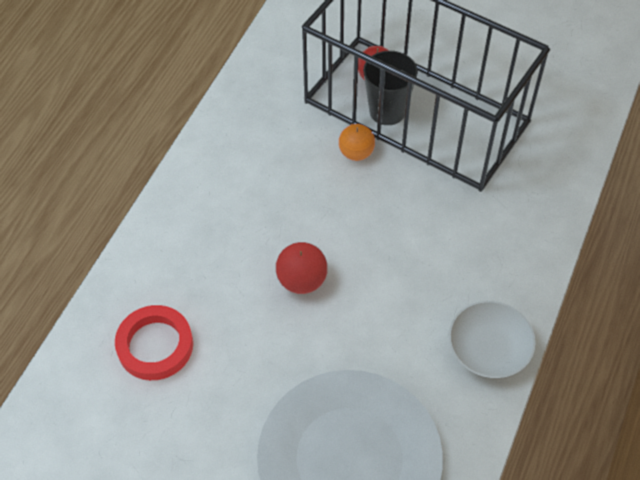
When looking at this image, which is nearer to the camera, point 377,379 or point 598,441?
point 377,379

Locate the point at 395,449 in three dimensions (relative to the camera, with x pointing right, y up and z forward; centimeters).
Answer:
(10.4, -29.0, 137.8)

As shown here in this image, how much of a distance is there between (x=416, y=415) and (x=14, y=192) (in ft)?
5.23

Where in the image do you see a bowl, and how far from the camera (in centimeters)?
(492,339), 146.8 centimeters

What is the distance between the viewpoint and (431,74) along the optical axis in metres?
1.74

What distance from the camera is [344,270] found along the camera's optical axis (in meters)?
1.54

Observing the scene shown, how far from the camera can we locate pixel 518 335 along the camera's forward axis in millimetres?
1464

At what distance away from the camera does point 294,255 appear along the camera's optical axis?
1.47 m

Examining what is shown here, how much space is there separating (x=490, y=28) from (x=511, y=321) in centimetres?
46.6

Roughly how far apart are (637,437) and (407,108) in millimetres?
870

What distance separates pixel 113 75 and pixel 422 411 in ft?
5.82

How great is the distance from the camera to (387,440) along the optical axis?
1.39m

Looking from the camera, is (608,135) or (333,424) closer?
(333,424)

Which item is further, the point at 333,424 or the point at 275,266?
the point at 275,266

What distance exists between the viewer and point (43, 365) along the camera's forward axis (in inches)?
57.31

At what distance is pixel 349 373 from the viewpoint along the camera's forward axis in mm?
1429

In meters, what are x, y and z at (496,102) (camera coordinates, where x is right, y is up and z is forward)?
(0.301, 0.235, 1.700)

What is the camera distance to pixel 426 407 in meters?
1.42
